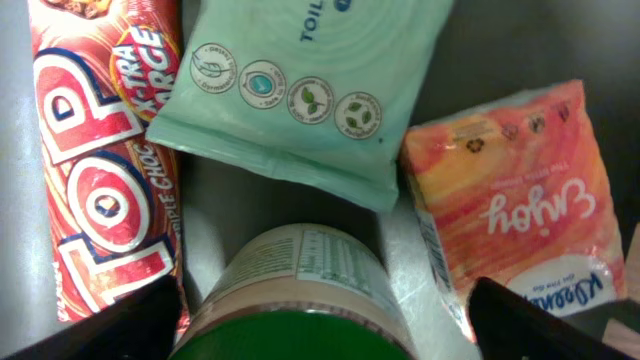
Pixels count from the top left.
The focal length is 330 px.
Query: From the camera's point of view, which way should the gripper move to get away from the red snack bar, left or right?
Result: right
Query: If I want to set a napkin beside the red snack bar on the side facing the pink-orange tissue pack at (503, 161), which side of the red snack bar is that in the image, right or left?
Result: right
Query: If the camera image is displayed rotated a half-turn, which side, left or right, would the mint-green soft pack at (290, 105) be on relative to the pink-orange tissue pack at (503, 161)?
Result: right
